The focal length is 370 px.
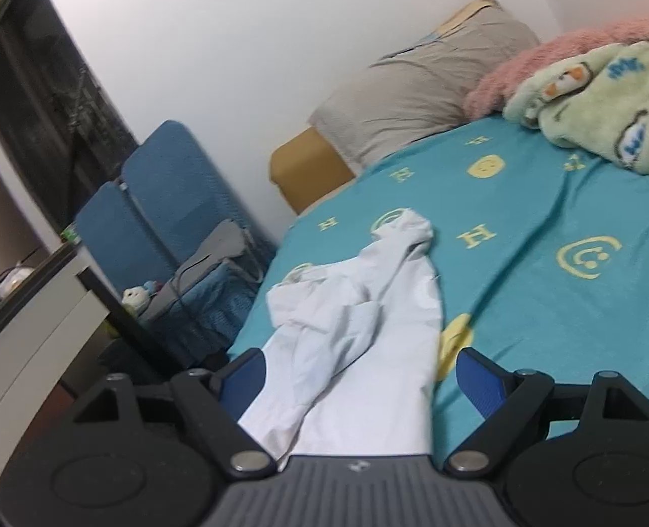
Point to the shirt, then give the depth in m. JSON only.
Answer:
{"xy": [365, 335], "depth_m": 0.391}

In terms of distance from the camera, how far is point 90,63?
3.758 feet

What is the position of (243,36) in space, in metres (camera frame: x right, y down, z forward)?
(-0.288, -0.751, 1.059)

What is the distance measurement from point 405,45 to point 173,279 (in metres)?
1.059

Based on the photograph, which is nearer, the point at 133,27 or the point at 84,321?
the point at 84,321

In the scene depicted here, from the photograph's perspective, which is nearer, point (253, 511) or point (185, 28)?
point (253, 511)

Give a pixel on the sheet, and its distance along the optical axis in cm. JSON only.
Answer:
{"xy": [581, 305], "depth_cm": 28.6}

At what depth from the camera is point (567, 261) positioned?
13.52 inches

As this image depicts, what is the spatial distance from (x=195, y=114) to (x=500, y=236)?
117.0 centimetres

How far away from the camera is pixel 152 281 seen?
1.461 m

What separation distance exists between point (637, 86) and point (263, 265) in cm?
111.4

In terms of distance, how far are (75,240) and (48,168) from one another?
1.427 ft

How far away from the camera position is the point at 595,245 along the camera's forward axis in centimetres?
33.2

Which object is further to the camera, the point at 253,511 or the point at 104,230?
the point at 104,230

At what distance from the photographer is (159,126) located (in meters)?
1.239

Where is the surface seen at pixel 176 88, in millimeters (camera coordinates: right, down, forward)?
(-551, -632, 1180)

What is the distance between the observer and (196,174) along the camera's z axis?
1302 mm

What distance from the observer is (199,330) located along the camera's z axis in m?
1.108

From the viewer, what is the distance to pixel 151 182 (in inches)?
52.05
